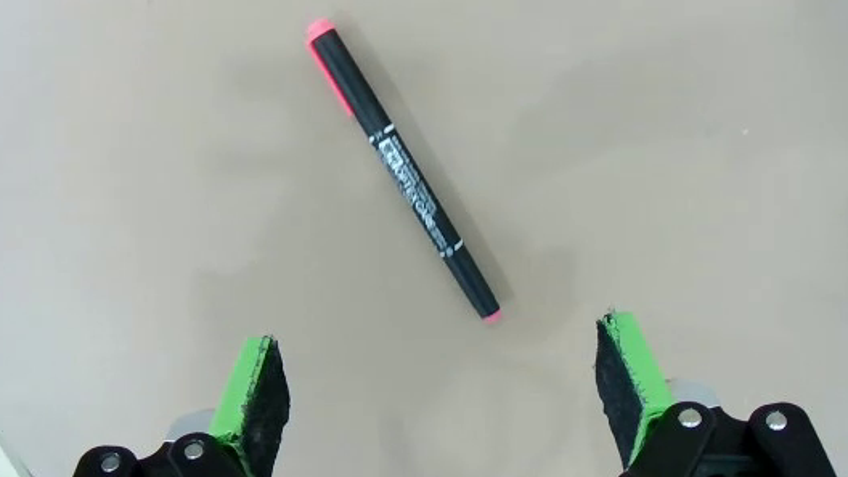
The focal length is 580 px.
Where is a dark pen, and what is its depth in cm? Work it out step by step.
Location: (402, 175)
Edges: (313, 24), (491, 319)
Apparent size = sqrt((491 - 313)^2 + (319 - 24)^2) = 345 px
Physical size: about 13.5 cm
Depth = focal length * physical size / apparent size = 580 * 13.5 / 345 = 22.7 cm
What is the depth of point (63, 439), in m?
0.265
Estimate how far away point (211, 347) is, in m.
0.245
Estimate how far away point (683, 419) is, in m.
0.091
